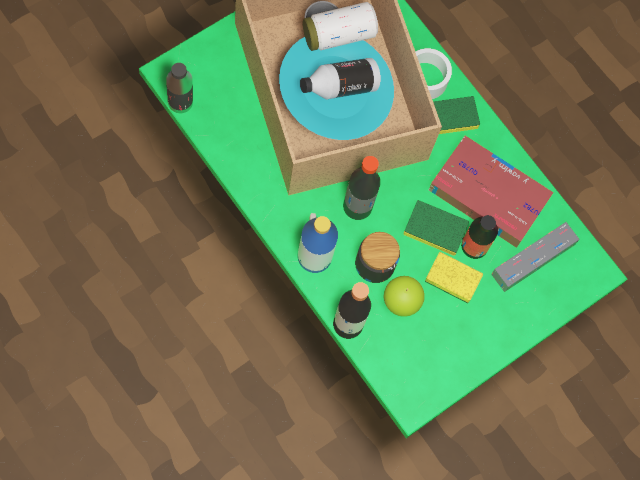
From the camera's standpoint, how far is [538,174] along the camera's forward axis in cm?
283.2

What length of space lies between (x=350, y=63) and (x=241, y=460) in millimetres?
1105

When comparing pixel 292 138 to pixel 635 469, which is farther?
pixel 635 469

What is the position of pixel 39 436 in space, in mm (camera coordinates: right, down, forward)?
(-678, 475, 3322)

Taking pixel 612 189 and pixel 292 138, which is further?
pixel 612 189

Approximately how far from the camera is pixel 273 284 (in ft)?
11.46

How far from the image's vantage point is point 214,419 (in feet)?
11.05

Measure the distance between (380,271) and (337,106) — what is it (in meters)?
0.36

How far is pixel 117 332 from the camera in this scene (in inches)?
134.66

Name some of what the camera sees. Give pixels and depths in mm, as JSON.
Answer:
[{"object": "jar", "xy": [340, 26], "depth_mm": 2731}]

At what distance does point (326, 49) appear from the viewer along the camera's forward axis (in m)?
2.80

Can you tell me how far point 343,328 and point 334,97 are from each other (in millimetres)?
464

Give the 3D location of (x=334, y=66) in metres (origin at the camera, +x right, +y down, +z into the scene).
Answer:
(0.029, -0.343, 2.716)

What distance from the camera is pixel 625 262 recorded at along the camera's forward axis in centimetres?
358.6

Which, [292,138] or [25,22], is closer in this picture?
[292,138]

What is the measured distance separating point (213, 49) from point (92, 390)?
3.201 feet

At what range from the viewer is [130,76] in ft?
11.96

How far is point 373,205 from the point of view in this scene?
2735mm
